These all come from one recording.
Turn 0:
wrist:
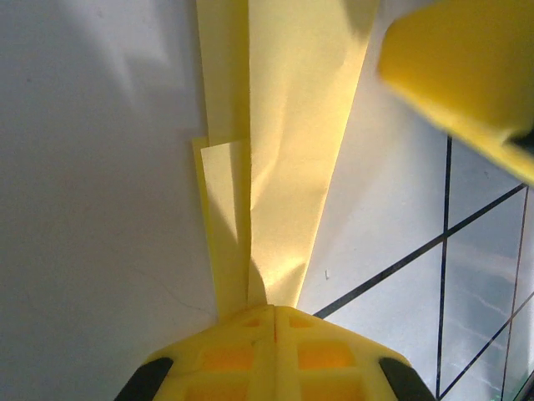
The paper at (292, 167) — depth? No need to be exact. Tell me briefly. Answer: Roughly 9 cm.
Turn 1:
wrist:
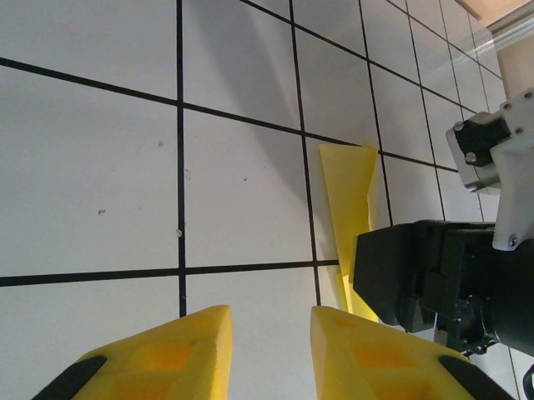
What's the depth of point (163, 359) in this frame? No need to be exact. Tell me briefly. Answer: 7 cm or so.
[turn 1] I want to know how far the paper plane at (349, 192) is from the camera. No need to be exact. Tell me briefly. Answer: About 28 cm.
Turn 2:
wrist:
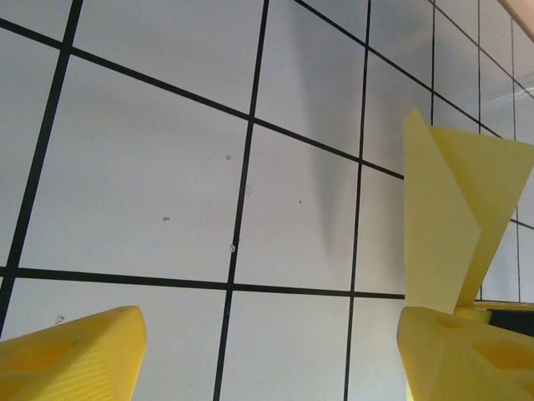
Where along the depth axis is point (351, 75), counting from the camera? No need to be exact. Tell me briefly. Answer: That's 26 cm.
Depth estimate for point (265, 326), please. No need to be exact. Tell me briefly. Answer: Point (265, 326) sits about 19 cm away.
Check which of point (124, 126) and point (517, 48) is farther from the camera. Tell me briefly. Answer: Probably point (517, 48).
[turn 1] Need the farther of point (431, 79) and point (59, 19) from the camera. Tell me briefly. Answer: The farther one is point (431, 79).
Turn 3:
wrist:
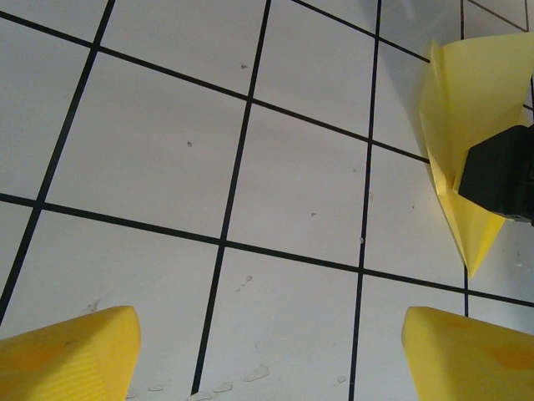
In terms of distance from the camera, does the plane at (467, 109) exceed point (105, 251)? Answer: yes
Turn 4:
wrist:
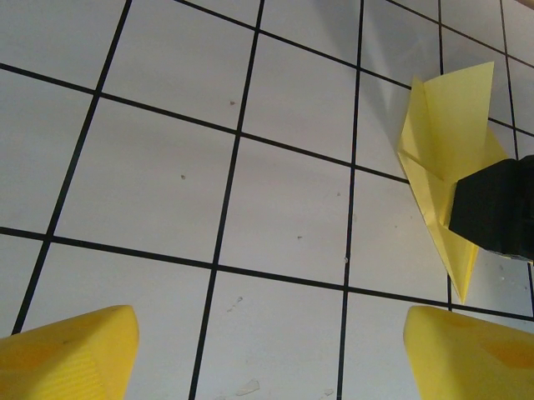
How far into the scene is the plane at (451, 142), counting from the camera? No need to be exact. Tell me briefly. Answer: Approximately 30 cm.
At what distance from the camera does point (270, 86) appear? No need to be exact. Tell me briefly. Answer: It's 27 cm away.
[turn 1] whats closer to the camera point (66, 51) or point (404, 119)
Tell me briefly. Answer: Point (66, 51) is closer to the camera.
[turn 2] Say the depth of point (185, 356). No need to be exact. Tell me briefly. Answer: Around 17 cm.
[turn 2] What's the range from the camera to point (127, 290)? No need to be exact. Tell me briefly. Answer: Estimated at 15 cm.
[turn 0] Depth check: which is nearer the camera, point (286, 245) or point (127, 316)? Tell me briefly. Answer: Looks like point (127, 316).
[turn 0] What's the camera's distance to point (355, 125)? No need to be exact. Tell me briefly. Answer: I'd say 10 cm.
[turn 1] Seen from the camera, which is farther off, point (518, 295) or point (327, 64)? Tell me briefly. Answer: Point (327, 64) is further away.
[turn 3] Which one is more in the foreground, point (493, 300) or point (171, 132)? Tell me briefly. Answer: Point (171, 132) is closer.
